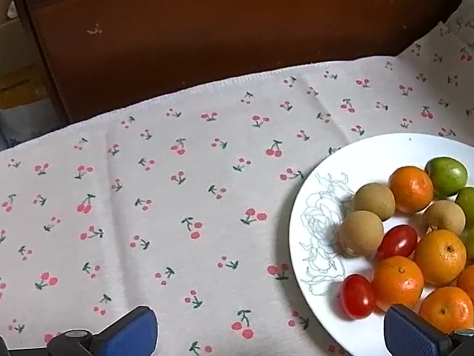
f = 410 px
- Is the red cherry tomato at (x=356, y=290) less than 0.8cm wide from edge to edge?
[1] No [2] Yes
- 1
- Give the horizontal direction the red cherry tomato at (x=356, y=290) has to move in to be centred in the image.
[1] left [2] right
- 1
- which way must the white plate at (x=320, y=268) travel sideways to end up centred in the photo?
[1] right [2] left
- 2
